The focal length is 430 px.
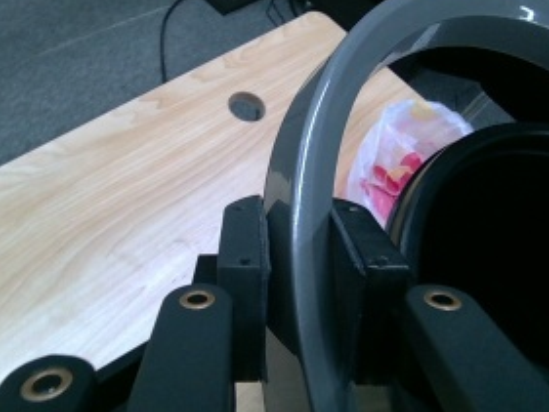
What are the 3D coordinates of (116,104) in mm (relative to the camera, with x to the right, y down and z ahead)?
(-463, -297, 1220)

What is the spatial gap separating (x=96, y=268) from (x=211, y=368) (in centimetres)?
37.5

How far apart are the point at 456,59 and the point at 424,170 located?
51.50 inches

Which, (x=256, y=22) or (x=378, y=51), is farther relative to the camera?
(x=256, y=22)

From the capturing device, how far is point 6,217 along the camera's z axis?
1.282ft

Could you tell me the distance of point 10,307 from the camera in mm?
355

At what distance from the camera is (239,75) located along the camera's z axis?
569 mm

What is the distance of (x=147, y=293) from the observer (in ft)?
1.30

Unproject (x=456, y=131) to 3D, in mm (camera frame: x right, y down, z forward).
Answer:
(222, -91, 529)

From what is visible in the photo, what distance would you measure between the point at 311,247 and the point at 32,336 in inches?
13.94

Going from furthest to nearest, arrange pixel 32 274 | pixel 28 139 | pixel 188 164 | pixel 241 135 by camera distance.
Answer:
pixel 28 139 > pixel 241 135 > pixel 188 164 > pixel 32 274

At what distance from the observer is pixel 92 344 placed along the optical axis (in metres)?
0.36

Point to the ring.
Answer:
[311,217]

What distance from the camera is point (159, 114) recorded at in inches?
19.67

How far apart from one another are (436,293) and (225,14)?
1651 mm

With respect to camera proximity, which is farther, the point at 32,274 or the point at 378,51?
the point at 32,274

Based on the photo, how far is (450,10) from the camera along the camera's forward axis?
13.6 centimetres

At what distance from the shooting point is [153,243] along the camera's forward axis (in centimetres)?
42.1
